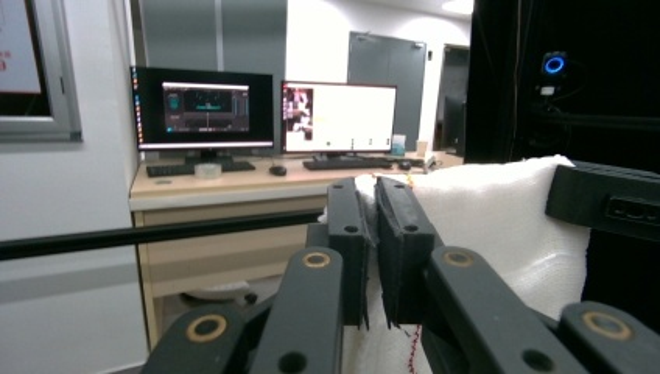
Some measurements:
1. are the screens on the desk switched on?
yes, both screens are on.
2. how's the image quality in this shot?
a bit soft and grainy
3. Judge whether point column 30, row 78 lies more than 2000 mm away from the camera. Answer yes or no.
No
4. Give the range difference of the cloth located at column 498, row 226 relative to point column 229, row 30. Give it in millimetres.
Approx. -1548 mm
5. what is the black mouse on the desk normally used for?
moving a computer's cursor
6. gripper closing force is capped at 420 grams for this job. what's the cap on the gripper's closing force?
420 grams
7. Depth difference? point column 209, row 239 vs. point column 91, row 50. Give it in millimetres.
Approx. 324 mm
